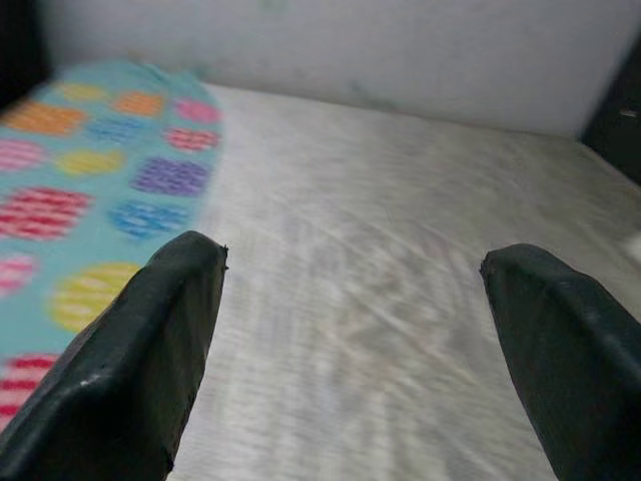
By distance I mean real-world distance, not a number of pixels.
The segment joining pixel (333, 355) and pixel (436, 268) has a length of 282 millimetres.
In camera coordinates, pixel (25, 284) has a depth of 553 millimetres.
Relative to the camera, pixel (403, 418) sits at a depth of 489 millimetres.
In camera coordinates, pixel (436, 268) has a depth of 727 millimetres.
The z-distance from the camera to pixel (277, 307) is 595 millimetres.
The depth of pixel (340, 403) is 491 millimetres.
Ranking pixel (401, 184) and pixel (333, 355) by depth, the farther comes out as pixel (401, 184).
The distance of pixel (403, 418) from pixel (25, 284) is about 527 millimetres.
